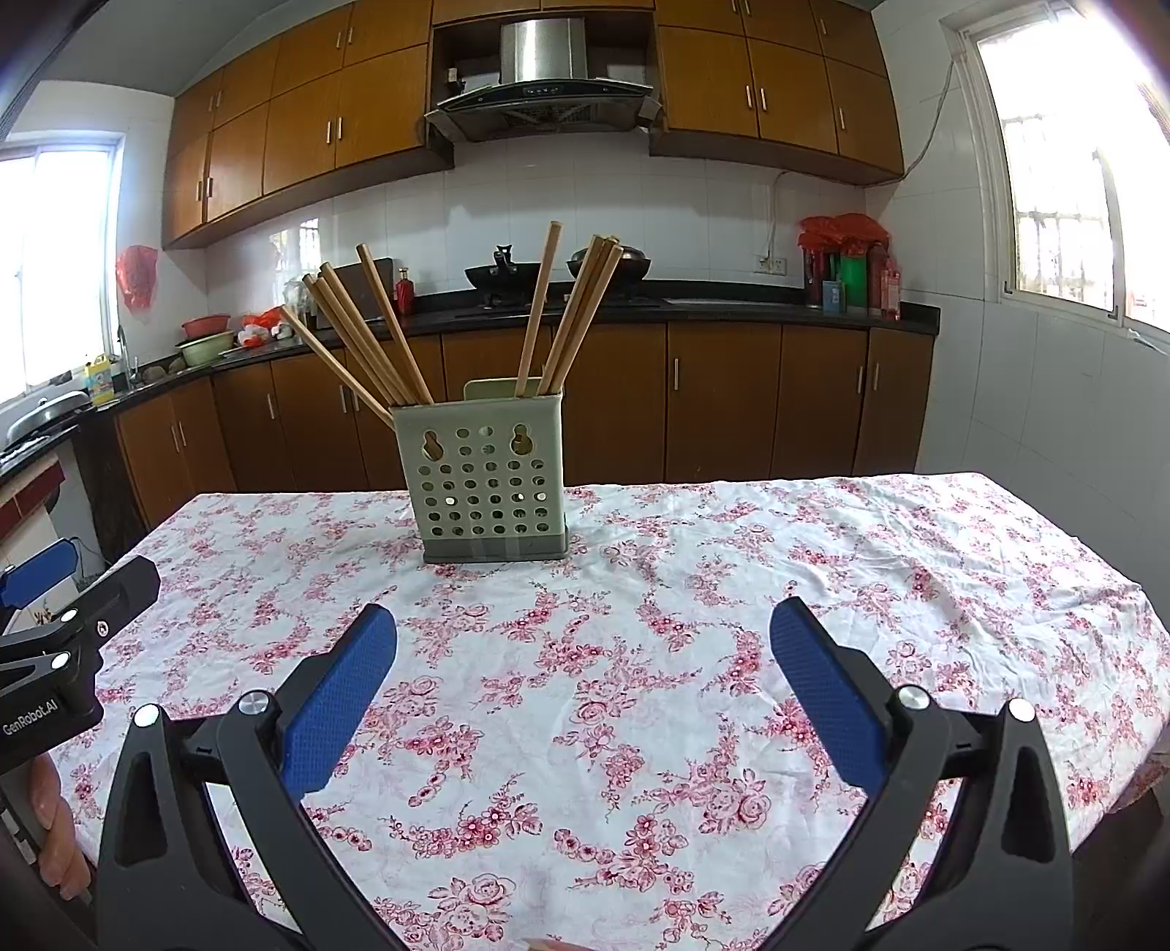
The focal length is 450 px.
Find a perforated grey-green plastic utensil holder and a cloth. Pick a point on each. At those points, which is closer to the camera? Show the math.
Perforated grey-green plastic utensil holder: at (481, 460), depth ≈ 34.1 cm
Cloth: at (586, 754), depth ≈ 20.7 cm
Depths: 20.7 < 34.1
Closer to the camera: cloth
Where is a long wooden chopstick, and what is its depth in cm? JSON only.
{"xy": [591, 305], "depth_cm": 27.6}
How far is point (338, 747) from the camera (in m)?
0.073
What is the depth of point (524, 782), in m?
0.190
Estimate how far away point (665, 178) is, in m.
1.679
